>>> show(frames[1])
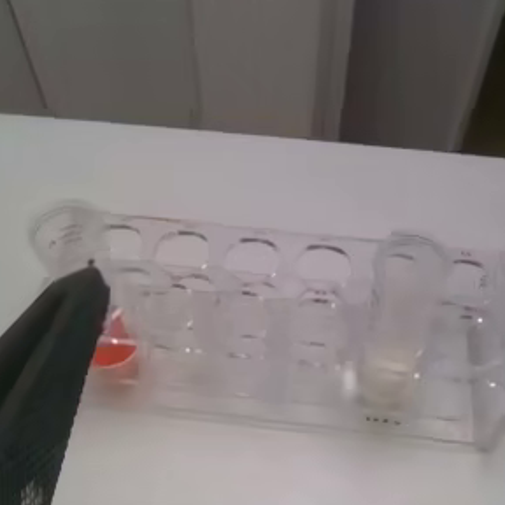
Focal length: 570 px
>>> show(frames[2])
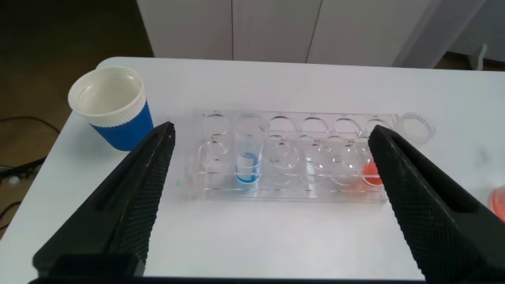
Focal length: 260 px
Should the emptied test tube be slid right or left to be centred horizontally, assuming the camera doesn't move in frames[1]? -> left
